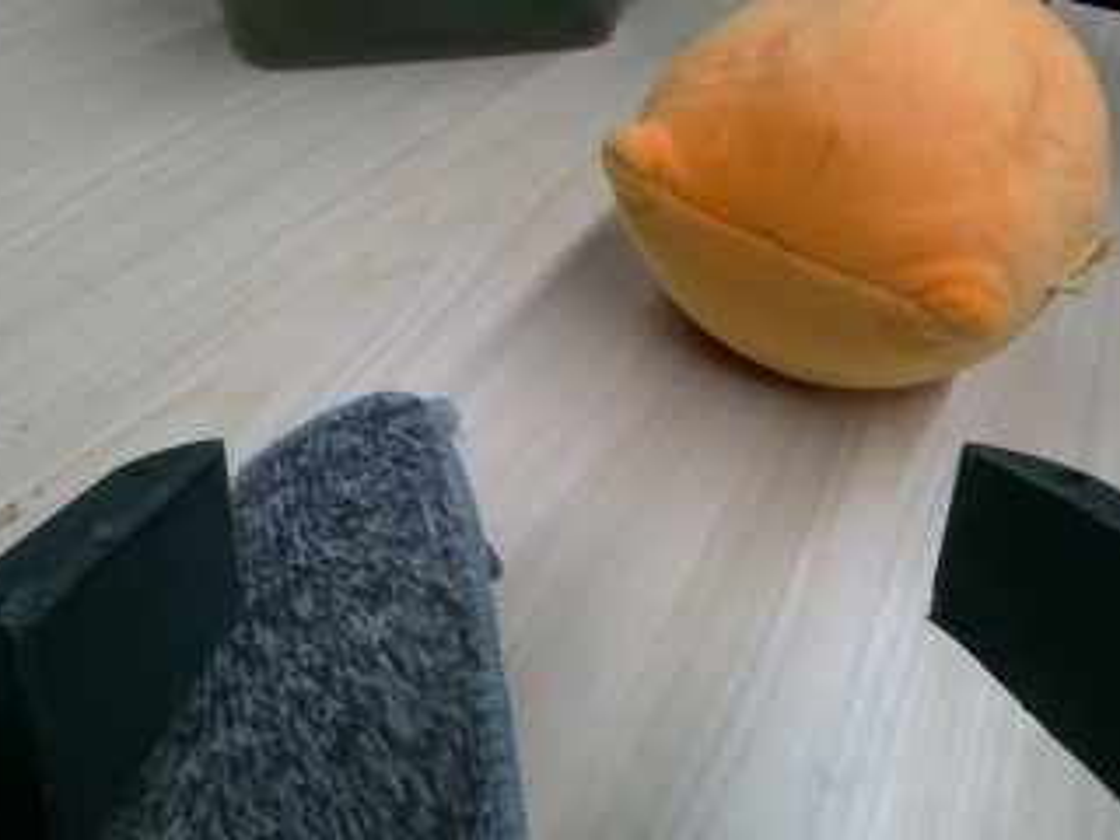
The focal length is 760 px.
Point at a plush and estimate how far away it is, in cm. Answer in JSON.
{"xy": [855, 162], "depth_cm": 17.8}
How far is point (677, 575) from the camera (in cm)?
19.6
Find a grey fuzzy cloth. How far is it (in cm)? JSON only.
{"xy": [341, 736], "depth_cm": 11.4}
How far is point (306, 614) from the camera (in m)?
0.124
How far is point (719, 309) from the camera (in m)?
0.215
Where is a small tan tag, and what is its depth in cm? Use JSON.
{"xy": [1076, 281], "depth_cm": 19.2}
